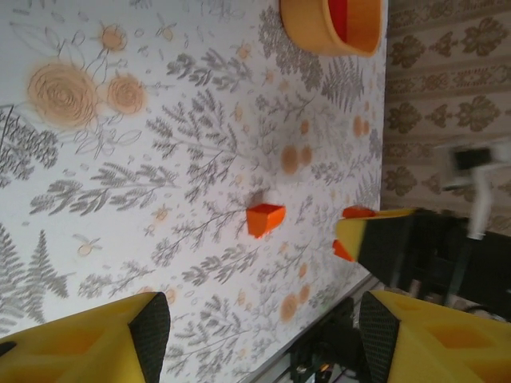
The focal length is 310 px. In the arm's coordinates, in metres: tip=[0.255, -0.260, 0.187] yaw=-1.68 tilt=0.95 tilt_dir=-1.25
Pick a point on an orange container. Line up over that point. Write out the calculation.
Orange container: at (306, 17)
Going straight down, the gripper lands at: (57, 231)
Gap right in the image ≈ 0.235 m
Gap up in the image ≈ 0.195 m
Image right, in the arm's axes = (cos(yaw), sin(yaw)) = (cos(-1.68), sin(-1.68)) = (-0.109, -0.994)
Image up, in the arm's axes = (-sin(yaw), cos(yaw)) = (0.994, -0.109)
Move = gap right × image right + gap up × image up = 0.235 × (-0.109, -0.994) + 0.195 × (0.994, -0.109) = (0.168, -0.255) m
Goal = tip + move = (0.255, -0.260) + (0.168, -0.255) = (0.423, -0.515) m
Distance to move = √(0.168² + (-0.255)²) = 0.305 m
Lined up before moving (within 0.02 m)? 0.305 ≥ 0.02, so no
